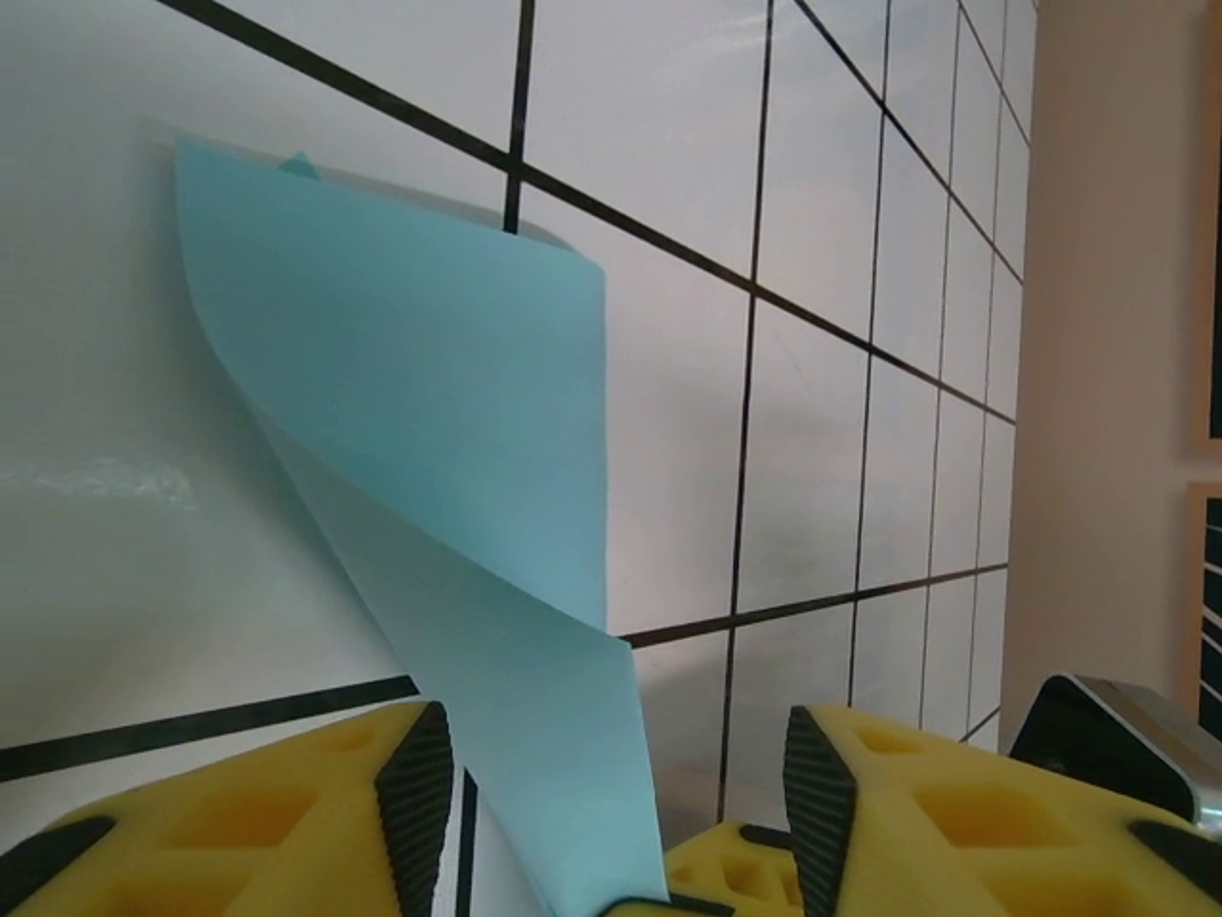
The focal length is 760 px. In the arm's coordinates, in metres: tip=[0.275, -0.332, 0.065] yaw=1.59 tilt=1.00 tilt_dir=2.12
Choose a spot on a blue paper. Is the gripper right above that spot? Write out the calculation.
Blue paper: pixel (413, 352)
Spot straight below the gripper: (357, 661)
Offset right in the picture ≈ 0.011 m
Offset up in the picture ≈ 0.053 m
Picture right, in the arm's axes = (cos(yaw), sin(yaw)) = (cos(1.59), sin(1.59)) = (-0.019, 1.000)
Picture up, in the arm's axes = (-sin(yaw), cos(yaw)) = (-1.000, -0.019)
Move = offset right · picture right + offset up · picture up = 0.011 · (-0.019, 1.000) + 0.053 · (-1.000, -0.019) = (-0.053, 0.010) m
New position = tip + move = (0.275, -0.332) + (-0.053, 0.010) = (0.222, -0.322) m
Distance to move = √((-0.053)² + 0.010²) = 0.054 m
Lined up (within 0.02 m)? 0.054 ≥ 0.02, so no
